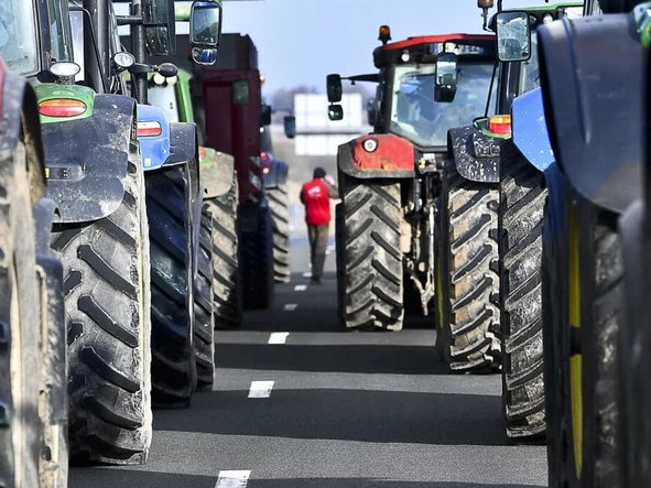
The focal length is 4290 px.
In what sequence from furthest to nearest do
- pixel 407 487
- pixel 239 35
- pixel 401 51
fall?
pixel 239 35, pixel 401 51, pixel 407 487

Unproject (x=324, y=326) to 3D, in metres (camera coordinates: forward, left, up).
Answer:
(39.79, 0.01, -0.77)

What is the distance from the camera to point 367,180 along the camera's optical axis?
115 ft

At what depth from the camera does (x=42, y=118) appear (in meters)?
18.3

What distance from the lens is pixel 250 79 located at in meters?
48.4

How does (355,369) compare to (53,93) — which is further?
(355,369)

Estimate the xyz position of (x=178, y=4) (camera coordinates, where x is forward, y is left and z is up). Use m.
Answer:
(54.88, 1.88, 3.06)

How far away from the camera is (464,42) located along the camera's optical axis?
36.8 metres

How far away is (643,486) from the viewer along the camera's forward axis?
27.2 ft

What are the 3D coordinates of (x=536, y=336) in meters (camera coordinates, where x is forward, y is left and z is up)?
(21.94, -1.08, -0.47)

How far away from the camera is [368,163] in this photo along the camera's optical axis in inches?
1383

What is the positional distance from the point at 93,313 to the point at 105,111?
0.89 meters

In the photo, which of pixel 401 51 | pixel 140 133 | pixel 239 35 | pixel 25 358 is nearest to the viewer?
pixel 25 358

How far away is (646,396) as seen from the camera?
794 cm

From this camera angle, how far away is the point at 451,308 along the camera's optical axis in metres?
28.0

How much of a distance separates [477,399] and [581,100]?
13.7 metres

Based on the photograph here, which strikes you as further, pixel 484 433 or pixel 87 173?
pixel 484 433

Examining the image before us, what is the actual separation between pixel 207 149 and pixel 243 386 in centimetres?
1012

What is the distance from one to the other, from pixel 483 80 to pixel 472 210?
31.8ft

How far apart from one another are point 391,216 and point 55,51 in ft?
45.5

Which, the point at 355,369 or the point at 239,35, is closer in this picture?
the point at 355,369

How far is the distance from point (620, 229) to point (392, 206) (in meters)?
26.0

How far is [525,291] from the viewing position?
73.3ft
